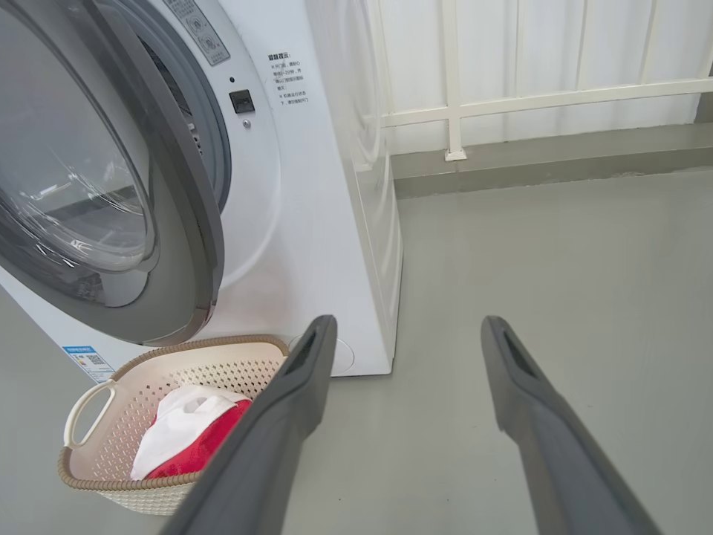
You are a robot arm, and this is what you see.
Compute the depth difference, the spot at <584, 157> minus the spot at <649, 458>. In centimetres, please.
71.5 cm.
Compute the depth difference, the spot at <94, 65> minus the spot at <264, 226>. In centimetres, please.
-22.2 cm.
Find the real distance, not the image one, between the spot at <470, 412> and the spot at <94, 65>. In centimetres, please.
61.0 cm.
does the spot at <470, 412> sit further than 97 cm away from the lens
No.
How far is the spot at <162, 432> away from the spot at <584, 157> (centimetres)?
134.6 cm.
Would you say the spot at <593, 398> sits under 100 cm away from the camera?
Yes.
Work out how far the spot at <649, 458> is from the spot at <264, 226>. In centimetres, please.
62.5 cm.
